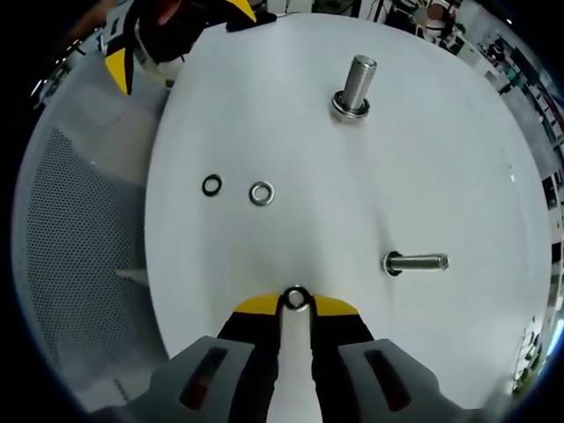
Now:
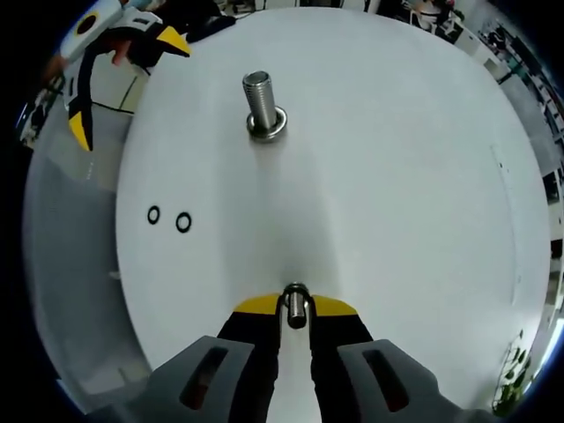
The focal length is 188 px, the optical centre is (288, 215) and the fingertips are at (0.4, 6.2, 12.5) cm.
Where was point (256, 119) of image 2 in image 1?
[346, 98]
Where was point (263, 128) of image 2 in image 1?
[349, 109]
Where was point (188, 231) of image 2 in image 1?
[265, 204]
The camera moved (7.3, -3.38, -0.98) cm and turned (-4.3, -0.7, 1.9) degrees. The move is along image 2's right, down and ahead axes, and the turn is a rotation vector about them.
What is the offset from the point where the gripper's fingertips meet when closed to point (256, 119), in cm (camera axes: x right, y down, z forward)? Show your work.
Same point in image 1: (346, 98)
Lens distortion: too large to triangulate
Depth by eye: about 13.5 cm
Right of the camera: about -2.7 cm
Down from the camera: about -7.8 cm
From the fingertips = (right, down, depth) - fingertips = (-2.7, -7.8, 13.5) - (0.4, 6.2, 12.5) = (-3.1, -14.0, 1.0) cm
Between the fingers? no
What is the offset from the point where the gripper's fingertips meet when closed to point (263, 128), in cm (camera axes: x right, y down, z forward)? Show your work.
Same point in image 1: (349, 109)
Lens distortion: too large to triangulate
Depth by eye: about 14.3 cm
Right of the camera: about -2.2 cm
Down from the camera: about -7.3 cm
From the fingertips = (right, down, depth) - fingertips = (-2.2, -7.3, 14.3) - (0.4, 6.2, 12.5) = (-2.6, -13.5, 1.8) cm
Between the fingers? no
